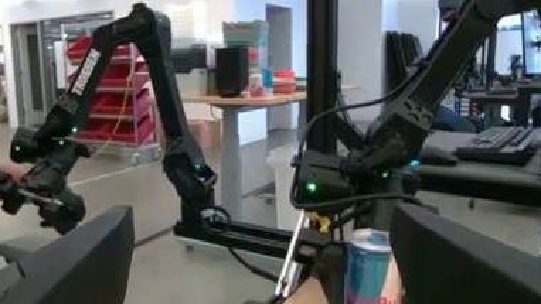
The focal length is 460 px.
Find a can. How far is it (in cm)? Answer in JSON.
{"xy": [374, 279], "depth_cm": 44.4}
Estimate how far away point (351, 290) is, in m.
0.460
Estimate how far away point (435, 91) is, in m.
0.516
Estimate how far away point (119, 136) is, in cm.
501.0
